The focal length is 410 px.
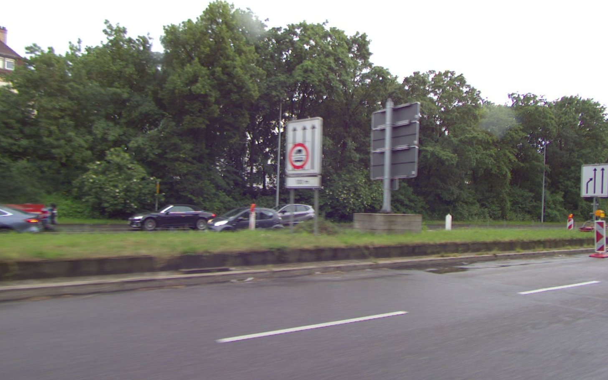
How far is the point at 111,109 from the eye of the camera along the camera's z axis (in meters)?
29.2

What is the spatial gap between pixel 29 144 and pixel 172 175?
9.80m

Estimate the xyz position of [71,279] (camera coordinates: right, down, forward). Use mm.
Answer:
(-4206, 1557, 7189)

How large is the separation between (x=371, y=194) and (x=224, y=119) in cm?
1499

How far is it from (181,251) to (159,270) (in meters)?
0.64

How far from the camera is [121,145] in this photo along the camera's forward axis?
27.3 m

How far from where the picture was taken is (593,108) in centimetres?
5437

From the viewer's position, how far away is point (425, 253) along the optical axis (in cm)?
1249

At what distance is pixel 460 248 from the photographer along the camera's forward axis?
529 inches

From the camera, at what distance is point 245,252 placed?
9301 mm

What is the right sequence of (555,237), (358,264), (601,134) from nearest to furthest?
(358,264) < (555,237) < (601,134)

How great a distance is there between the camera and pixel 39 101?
2655cm

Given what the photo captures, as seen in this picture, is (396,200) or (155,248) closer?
(155,248)

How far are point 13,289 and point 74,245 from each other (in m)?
2.36

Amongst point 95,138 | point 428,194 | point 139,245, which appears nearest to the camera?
point 139,245

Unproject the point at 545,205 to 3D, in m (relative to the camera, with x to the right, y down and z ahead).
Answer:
(29.18, 1.91, 51.49)

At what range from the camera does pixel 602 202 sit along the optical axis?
60.7 metres

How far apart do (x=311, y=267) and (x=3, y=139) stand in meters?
25.3

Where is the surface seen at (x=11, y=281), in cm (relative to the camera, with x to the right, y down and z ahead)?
(-503, 150, 677)

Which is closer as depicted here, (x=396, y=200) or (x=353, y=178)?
(x=353, y=178)

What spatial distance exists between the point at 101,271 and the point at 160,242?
7.23 ft

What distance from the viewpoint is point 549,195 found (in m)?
52.0

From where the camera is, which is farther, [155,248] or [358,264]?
[358,264]
